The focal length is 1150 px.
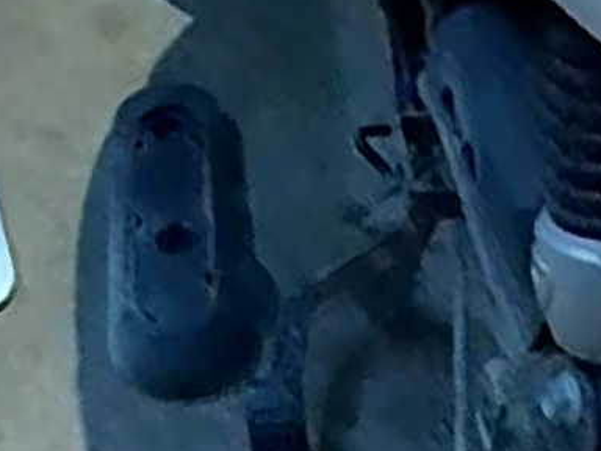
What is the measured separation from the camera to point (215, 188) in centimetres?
85.4

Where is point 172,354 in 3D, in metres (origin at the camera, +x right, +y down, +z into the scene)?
(-0.087, 0.088, 0.773)

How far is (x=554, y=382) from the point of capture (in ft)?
1.320

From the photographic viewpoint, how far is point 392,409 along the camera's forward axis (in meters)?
0.758

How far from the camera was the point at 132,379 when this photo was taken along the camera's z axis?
0.767 m

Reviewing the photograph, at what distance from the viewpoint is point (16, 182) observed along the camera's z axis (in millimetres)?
925

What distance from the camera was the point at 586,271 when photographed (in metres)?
0.363

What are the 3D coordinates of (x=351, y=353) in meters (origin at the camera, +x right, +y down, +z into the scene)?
(0.034, 0.086, 0.771)

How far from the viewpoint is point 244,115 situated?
114.8 centimetres

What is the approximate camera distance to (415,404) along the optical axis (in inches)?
29.99

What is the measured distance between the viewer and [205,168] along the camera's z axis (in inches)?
34.21

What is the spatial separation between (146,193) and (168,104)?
4.17 inches

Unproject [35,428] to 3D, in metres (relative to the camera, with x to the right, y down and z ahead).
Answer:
(-0.177, 0.136, 0.751)

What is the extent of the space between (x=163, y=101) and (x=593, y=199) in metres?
0.639
